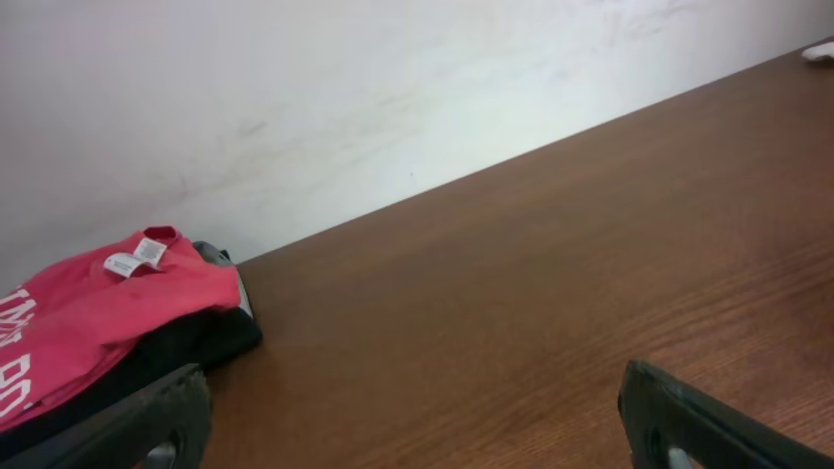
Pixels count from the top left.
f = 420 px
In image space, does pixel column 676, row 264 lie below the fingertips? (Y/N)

N

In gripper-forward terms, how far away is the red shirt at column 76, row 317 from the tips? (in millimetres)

Around 218 mm

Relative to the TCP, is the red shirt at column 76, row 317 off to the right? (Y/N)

N

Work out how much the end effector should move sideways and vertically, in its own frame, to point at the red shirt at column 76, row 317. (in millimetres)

Left 293 mm and down 148 mm

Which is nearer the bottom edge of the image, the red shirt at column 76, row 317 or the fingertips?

The fingertips

